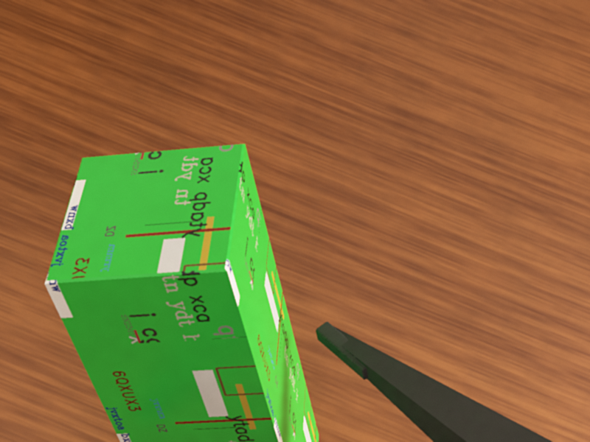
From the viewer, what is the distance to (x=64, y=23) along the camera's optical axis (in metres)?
0.71

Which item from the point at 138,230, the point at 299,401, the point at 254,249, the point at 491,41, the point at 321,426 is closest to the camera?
the point at 138,230

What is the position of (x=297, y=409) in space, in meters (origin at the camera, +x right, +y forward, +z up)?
(0.001, 0.506, -0.089)

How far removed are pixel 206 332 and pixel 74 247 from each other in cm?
5.8

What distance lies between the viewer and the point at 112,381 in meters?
0.43

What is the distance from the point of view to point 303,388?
0.53 m

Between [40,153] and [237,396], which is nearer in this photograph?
[237,396]

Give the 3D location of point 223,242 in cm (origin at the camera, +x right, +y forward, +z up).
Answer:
(-2.6, 38.9, -0.8)

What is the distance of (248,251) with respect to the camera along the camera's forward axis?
41.9cm

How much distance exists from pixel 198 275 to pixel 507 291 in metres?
0.34

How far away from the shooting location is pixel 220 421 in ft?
1.46

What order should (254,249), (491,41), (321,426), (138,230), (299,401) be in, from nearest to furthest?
(138,230)
(254,249)
(299,401)
(321,426)
(491,41)

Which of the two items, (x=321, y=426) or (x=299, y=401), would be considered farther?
(x=321, y=426)

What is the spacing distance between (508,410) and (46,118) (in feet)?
1.13

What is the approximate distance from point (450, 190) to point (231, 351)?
320 millimetres

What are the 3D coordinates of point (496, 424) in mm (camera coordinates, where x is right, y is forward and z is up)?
(79, 421, -80)

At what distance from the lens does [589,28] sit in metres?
0.74

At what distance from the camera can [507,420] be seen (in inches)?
16.58

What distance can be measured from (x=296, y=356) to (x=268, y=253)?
7.3cm

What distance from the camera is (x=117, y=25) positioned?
71.3cm

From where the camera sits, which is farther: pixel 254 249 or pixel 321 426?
pixel 321 426

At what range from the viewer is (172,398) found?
435 mm

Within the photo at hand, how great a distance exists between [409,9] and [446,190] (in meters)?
0.13
